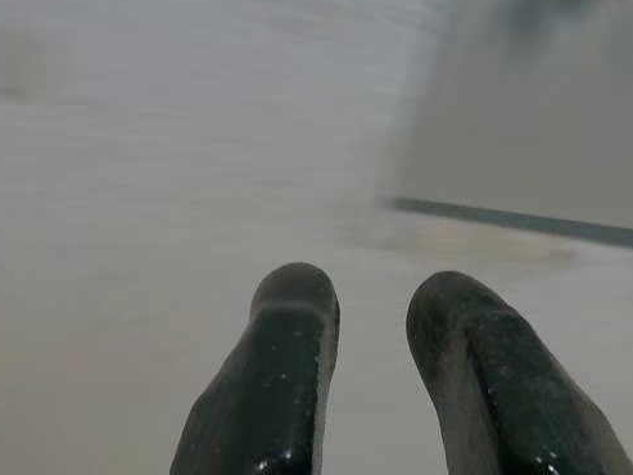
The depth at the surface at (253, 134) is 0.23 metres.
The distance from the camera to the surface at (235, 220) exceeds that to the surface at (525, 347) by 0.18 metres.
The 3D distance between the surface at (4, 121) and the surface at (253, 134) comes to 0.10 metres.
In camera coordinates, the surface at (306, 112) has a depth of 0.22 metres.
The real-world distance between the surface at (306, 112) and the surface at (577, 76) is approximately 0.12 metres.
